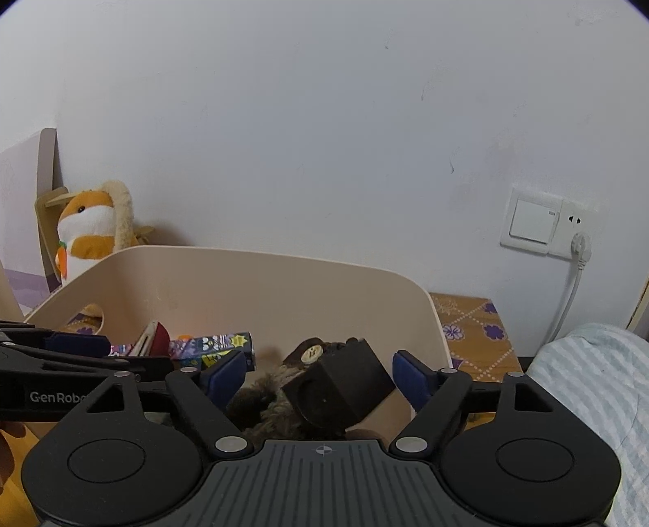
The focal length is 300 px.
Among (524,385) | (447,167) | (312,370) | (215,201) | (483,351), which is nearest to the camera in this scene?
(524,385)

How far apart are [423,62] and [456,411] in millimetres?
370

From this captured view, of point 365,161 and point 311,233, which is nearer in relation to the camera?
point 365,161

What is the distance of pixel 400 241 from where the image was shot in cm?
40.6

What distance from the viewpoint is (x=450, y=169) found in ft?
1.15

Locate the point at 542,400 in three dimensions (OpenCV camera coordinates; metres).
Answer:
(0.062, 0.038, 0.064)

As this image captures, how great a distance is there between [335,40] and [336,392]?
0.37 metres

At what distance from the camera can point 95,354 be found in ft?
0.55

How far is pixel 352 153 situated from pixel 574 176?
1.059 feet

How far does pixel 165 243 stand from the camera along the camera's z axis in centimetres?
46.6

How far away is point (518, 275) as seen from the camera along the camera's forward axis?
1.297ft

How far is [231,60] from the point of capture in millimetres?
321

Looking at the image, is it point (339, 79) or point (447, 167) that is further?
point (447, 167)

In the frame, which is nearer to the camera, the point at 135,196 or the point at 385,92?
the point at 385,92

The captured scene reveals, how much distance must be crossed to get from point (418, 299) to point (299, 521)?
18.9 centimetres

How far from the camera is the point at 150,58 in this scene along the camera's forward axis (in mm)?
321

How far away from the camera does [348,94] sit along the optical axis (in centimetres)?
32.8

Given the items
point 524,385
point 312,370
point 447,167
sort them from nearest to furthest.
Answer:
point 524,385 → point 312,370 → point 447,167

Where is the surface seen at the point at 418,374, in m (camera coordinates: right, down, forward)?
(0.035, 0.041, 0.105)

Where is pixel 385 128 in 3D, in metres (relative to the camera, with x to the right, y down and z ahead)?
(0.073, -0.165, 0.341)

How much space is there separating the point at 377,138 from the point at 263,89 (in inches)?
6.20

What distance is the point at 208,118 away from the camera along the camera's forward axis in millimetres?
362

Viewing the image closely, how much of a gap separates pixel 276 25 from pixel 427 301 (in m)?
0.36
